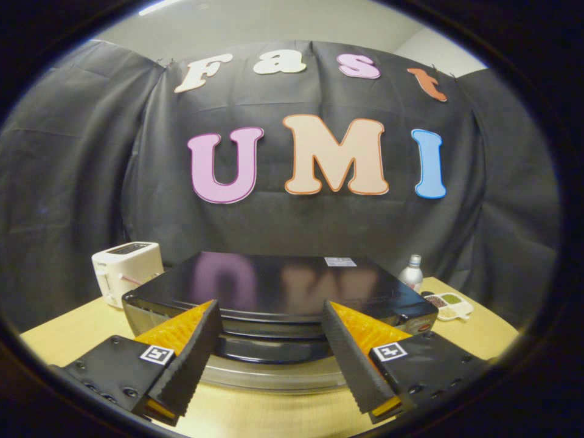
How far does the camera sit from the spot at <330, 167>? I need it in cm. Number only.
64.3
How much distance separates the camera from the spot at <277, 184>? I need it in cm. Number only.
65.1
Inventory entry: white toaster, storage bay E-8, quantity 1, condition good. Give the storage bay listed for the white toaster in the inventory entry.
The white toaster is listed in storage bay E-8.
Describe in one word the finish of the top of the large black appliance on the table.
Glossy
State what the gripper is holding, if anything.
Nothing
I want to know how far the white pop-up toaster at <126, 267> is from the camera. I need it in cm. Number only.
33.3
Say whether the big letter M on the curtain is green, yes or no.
No, it isn't green.
